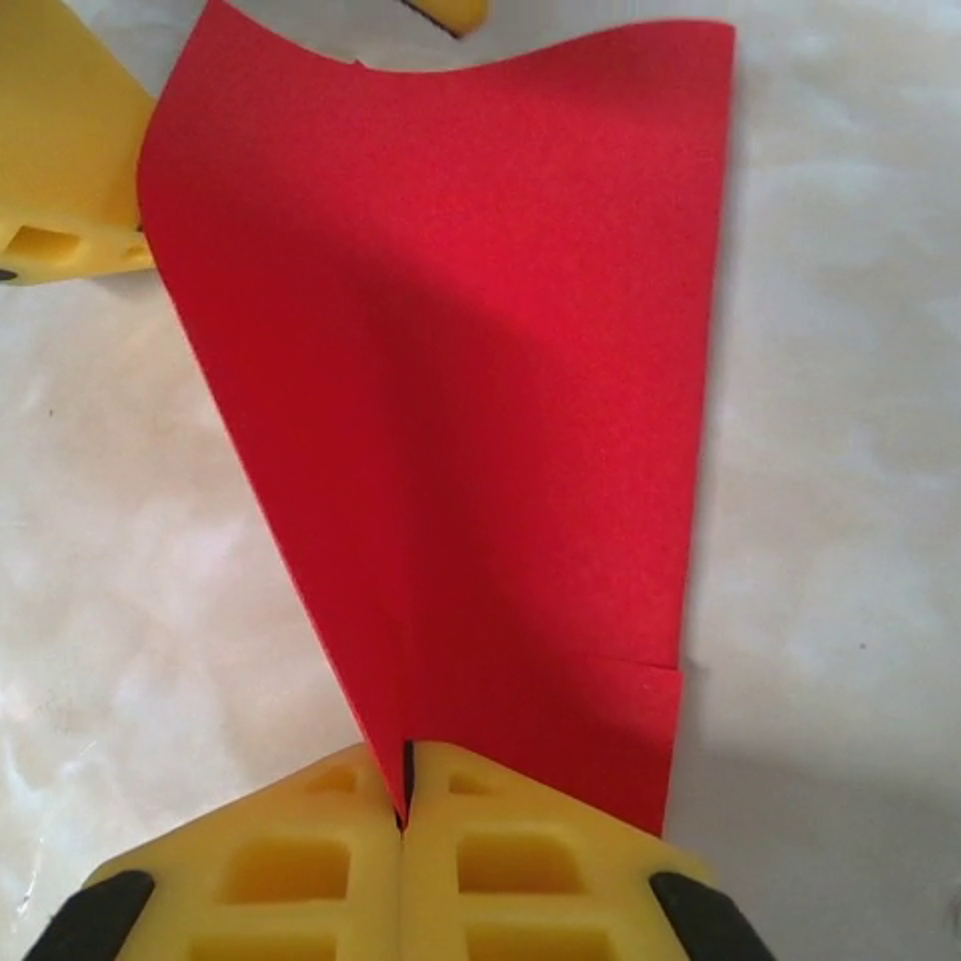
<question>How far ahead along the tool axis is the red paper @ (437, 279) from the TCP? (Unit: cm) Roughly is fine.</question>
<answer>6</answer>
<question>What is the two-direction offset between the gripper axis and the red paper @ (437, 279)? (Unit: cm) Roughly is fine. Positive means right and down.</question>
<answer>(1, -5)</answer>
